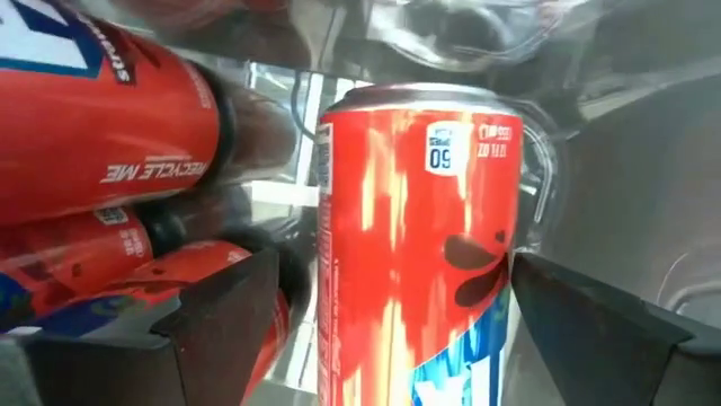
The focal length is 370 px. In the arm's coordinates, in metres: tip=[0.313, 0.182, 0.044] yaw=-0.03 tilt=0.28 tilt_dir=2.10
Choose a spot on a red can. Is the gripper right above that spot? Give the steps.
Red can: pixel (417, 227)
Where the gripper would land: (397, 270)
Offset right in the image ~ 0.005 m
Offset up in the image ~ 0.017 m
Image right, in the arm's axes = (cos(yaw), sin(yaw)) = (cos(-0.03), sin(-0.03)) = (1.000, -0.030)
Image up, in the arm's axes = (-sin(yaw), cos(yaw)) = (0.030, 1.000)
Move = offset right * image right + offset up * image up = 0.005 * (1.000, -0.030) + 0.017 * (0.030, 1.000) = (0.006, 0.017) m
New position = tip + move = (0.313, 0.182) + (0.006, 0.017) = (0.319, 0.199) m
Length of the move = sqrt(0.006**2 + 0.017**2) = 0.018 m
Lined up (within 0.02 m)? 0.018 < 0.02, so yes
